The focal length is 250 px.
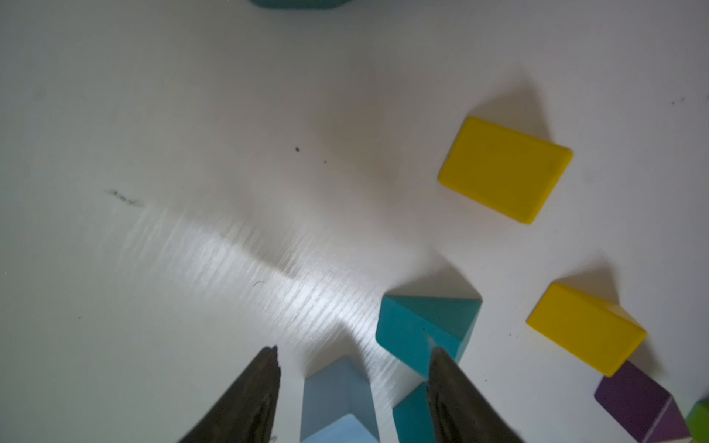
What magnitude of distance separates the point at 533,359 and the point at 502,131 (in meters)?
0.145

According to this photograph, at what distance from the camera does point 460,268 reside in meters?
0.130

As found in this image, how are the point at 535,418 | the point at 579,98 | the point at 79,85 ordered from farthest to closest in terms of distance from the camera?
the point at 535,418 → the point at 579,98 → the point at 79,85

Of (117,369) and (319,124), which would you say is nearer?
(319,124)

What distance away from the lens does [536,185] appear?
9.3 cm

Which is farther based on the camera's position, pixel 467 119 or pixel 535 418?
pixel 535 418

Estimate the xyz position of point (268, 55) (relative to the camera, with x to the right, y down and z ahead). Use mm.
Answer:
(-31, -56, 90)

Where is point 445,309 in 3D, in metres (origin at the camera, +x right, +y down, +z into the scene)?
(0.046, 0.042, 0.125)

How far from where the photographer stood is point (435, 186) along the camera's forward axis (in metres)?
0.114

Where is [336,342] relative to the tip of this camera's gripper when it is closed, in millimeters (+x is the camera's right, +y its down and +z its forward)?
(-9, 13, 42)

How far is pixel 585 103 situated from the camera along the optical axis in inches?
4.24

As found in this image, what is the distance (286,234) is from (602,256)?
6.73 inches

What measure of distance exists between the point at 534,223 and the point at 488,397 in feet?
0.390

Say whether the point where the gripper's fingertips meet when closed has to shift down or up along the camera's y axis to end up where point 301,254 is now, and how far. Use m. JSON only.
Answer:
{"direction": "up", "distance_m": 0.036}

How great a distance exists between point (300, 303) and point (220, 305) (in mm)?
38

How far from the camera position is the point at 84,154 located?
9.3 cm

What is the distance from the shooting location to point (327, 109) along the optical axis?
98 millimetres

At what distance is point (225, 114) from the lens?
3.71 inches

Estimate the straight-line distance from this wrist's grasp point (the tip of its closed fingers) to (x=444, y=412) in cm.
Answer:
3.4

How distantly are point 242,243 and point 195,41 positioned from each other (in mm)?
73

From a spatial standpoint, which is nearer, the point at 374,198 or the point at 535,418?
the point at 374,198

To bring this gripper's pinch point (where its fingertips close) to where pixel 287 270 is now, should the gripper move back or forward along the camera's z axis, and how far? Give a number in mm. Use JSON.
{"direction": "forward", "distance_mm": 23}

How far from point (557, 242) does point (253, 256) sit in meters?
0.155

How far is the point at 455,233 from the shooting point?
12.3 cm

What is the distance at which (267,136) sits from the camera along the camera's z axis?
0.323ft

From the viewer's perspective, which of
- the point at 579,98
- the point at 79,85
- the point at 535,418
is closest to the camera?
the point at 79,85

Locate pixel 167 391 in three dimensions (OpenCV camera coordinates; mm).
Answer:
(-101, 86, 133)
